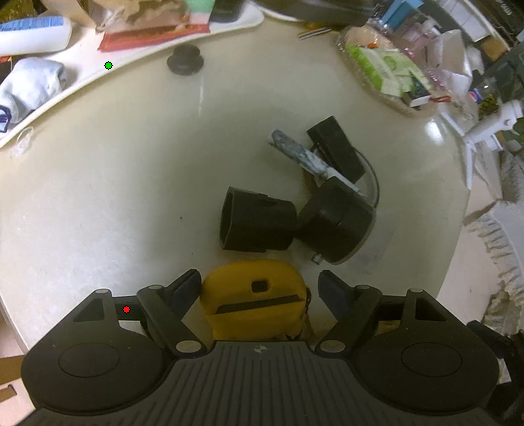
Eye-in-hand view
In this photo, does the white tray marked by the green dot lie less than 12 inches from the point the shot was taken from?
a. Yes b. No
a
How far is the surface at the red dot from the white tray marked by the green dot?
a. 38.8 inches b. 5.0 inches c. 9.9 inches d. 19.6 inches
c
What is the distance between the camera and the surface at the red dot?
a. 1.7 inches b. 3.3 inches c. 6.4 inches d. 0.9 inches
b
